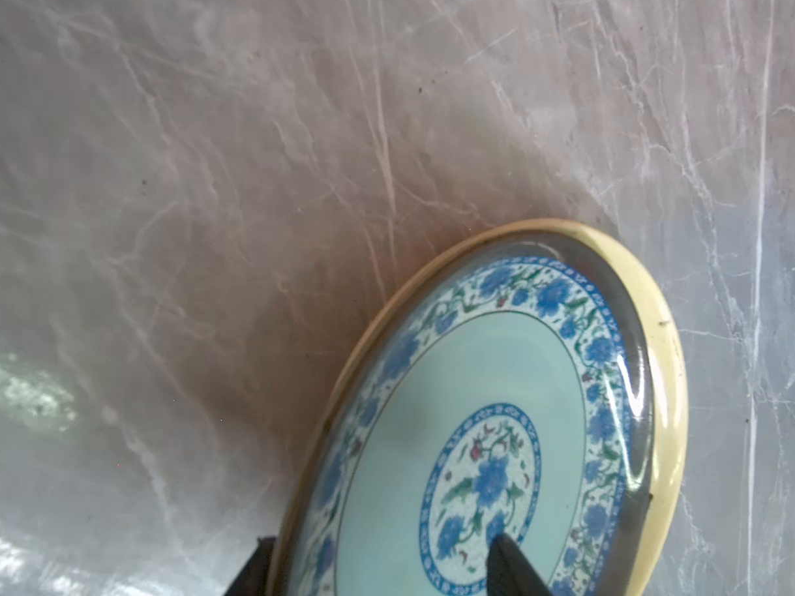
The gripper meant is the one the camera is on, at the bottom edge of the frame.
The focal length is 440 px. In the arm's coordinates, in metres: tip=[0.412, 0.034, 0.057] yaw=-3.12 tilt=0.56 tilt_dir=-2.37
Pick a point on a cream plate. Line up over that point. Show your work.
Cream plate: pixel (664, 369)
Going straight down, the gripper lands at: (322, 476)
Error right in the image ≈ 0.119 m
Error up in the image ≈ 0.025 m
Image right, in the arm's axes = (cos(yaw), sin(yaw)) = (cos(-3.12), sin(-3.12)) = (-1.000, -0.022)
Image up, in the arm's axes = (-sin(yaw), cos(yaw)) = (0.022, -1.000)
Move = error right · image right + error up · image up = 0.119 · (-1.000, -0.022) + 0.025 · (0.022, -1.000) = (-0.118, -0.028) m
Target = tip + move = (0.412, 0.034) + (-0.118, -0.028) = (0.294, 0.006) m
Distance to move = √((-0.118)² + (-0.028)²) = 0.121 m
Lined up already (within 0.02 m)? 0.121 ≥ 0.02, so no
